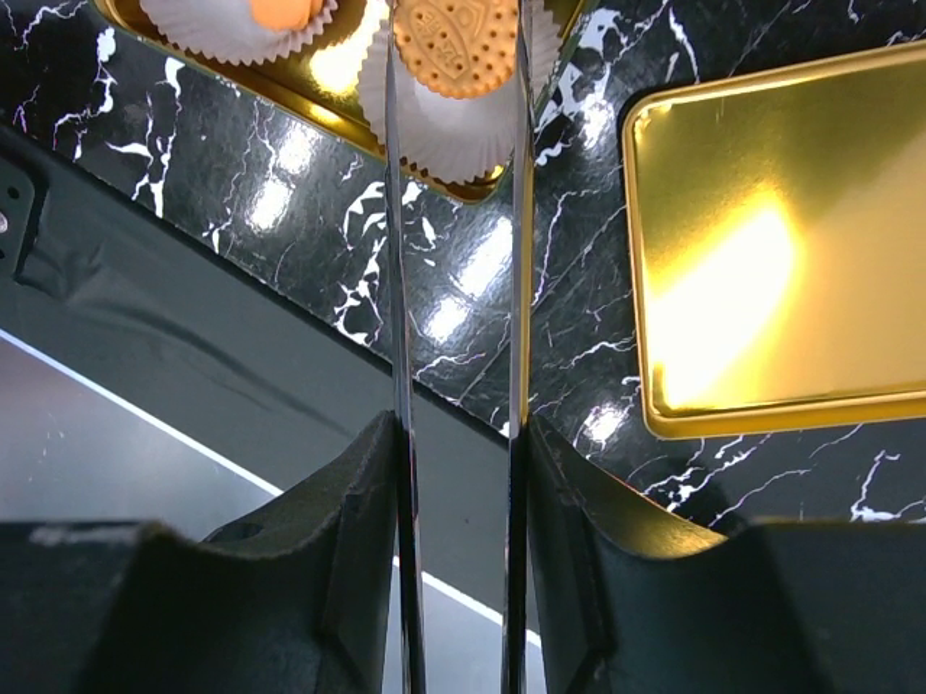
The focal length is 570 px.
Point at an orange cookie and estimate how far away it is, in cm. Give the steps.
Location: (455, 44)
Opposite edges: (398, 49), (514, 49)
Size in pixels = 514 - 398 = 116 px
Physical size ≈ 4.0 cm
Distance = focal length × physical size / size in pixels = 570 × 4.0 / 116 = 19.7 cm
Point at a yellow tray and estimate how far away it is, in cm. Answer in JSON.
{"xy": [776, 184], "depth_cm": 25.5}
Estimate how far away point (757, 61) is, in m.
0.23
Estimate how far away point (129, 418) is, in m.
0.36
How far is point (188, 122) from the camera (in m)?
0.28
